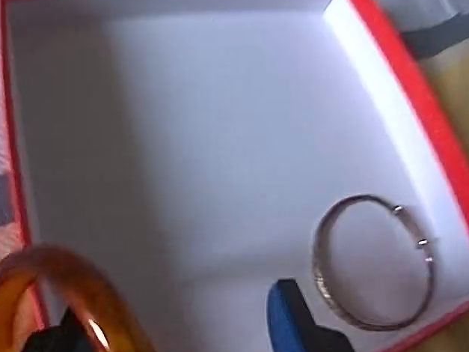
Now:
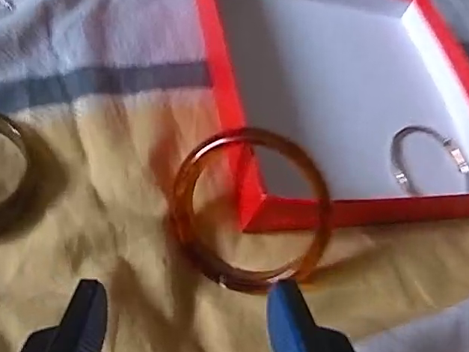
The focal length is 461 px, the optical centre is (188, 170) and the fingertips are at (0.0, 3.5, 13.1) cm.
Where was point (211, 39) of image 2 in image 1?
[7, 139]
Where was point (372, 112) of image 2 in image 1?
[284, 190]
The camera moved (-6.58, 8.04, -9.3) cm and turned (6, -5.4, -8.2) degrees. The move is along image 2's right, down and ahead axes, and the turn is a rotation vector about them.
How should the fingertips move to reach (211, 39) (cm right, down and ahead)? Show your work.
In image 1: (7, 139)
Lens distortion: large, but it has little effect on this depth
With the camera's turn undone = (7, 139) rotated by (-6, 5.4, 8.2) degrees = (59, 166)
Parallax in x = 59 - 211 = -152 px
Pixels from centre = 59 - 188 = -129 px
Depth = (focal length × move right - pixels from centre × move ahead) / parallax = (461 × (-6.58) - (-129) × (-9.3)) / (-152) = (-3033.38 - 1199.7) / (-152) = -4233.08 / (-152) = 27.8 cm
Right of the camera ≈ 1.4 cm
Down from the camera ≈ -8.1 cm
From the fingertips = (right, down, depth) - fingertips = (1.4, -8.1, 27.8) - (0.0, 3.5, 13.1) = (1.4, -11.6, 14.7) cm
Between the fingers? no
